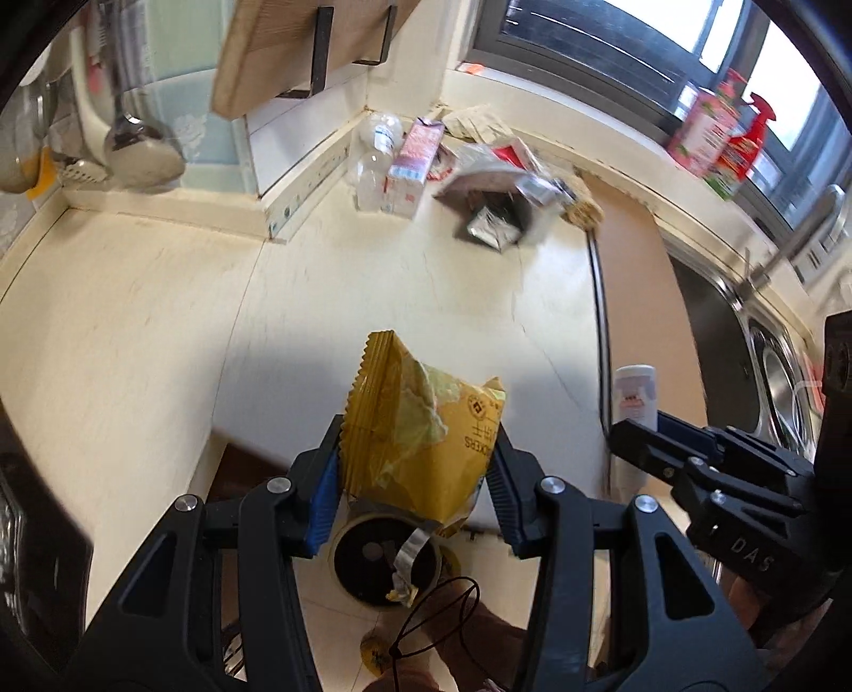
[INFO] the yellow wrapper at (418, 433) real width: 4.9 centimeters
[INFO] larger camera distance the white bottle at (625, 484) or the yellow wrapper at (418, 433): the white bottle
